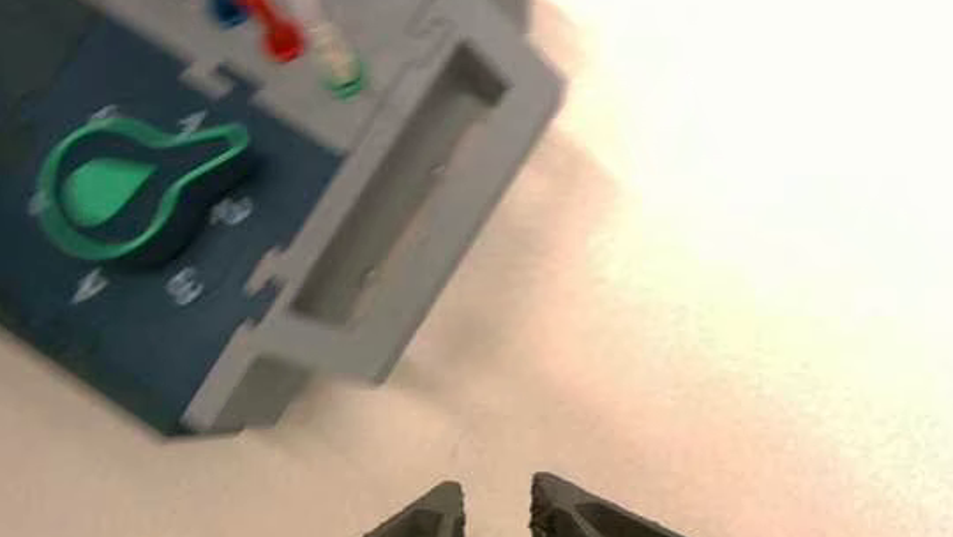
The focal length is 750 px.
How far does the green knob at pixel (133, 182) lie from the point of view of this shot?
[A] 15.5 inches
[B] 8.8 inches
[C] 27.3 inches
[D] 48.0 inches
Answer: [B] 8.8 inches
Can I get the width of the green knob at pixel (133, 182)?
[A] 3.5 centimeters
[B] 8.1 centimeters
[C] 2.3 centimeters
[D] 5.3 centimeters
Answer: [D] 5.3 centimeters
